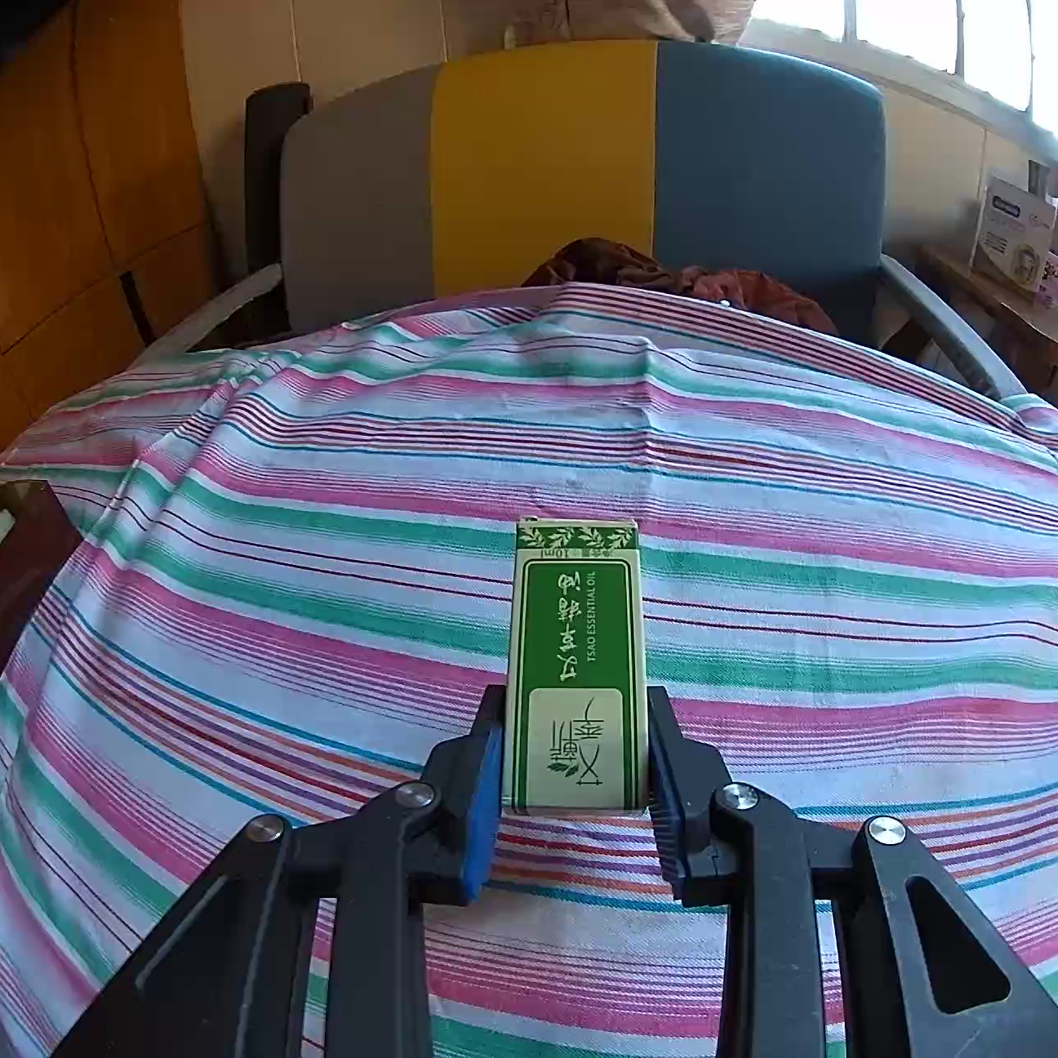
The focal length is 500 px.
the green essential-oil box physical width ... 3.0 cm
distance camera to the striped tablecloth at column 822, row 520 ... 20.5 cm
